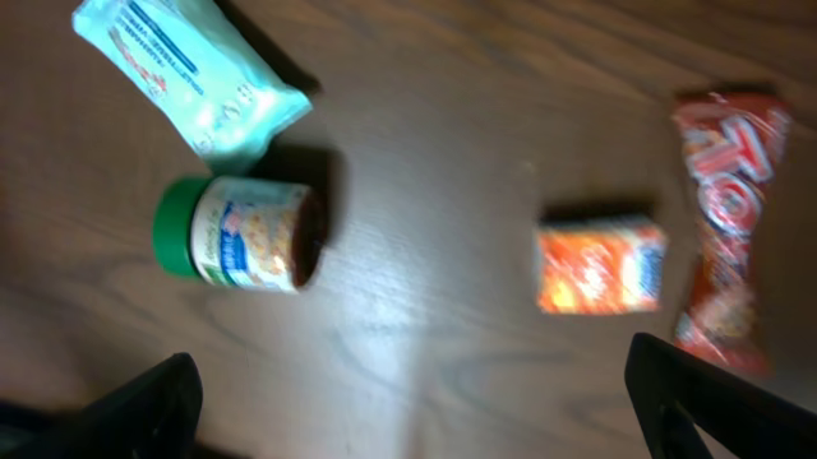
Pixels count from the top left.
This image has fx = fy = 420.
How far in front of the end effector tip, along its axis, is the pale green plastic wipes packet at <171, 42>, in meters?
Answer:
~0.185 meters
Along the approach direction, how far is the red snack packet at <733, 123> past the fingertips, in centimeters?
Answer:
~15.6 centimeters
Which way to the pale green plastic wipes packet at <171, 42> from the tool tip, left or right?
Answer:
Left
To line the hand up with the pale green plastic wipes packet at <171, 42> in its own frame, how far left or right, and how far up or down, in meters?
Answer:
Left by 0.135 meters and up by 0.070 meters
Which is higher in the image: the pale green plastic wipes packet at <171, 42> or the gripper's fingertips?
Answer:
The pale green plastic wipes packet at <171, 42>
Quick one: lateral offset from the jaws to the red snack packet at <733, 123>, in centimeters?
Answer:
Right by 17.7 centimeters
